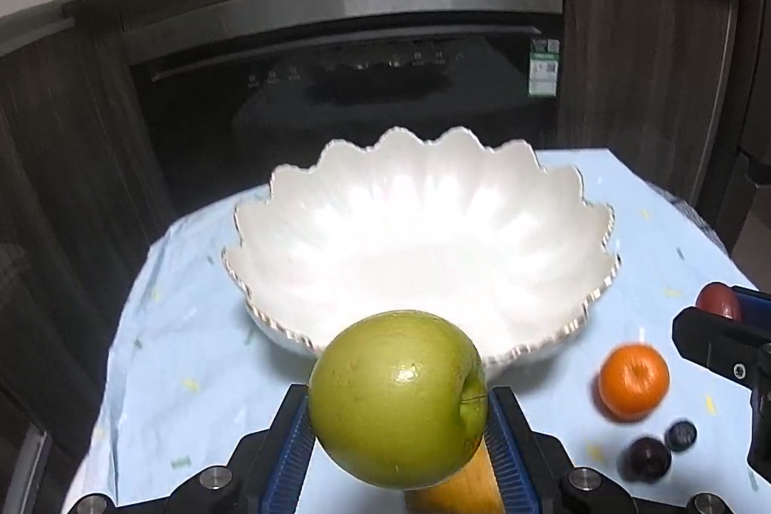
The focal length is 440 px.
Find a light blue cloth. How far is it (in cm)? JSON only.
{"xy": [196, 377], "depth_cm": 28.4}
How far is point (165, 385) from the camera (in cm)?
27.8
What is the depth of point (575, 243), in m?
0.318
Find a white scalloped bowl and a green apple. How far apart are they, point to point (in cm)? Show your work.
White scalloped bowl: at (458, 229), depth ≈ 39.2 cm
Green apple: at (398, 390), depth ≈ 9.5 cm
Gap across the image ≈ 9.1 cm
Depth gap = 39.2 - 9.5 = 29.7 cm
Straight-line distance = sqrt(gap across the image^2 + depth gap^2) = sqrt(9.1^2 + 29.7^2) = 31.1 cm
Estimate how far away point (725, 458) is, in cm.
20.5
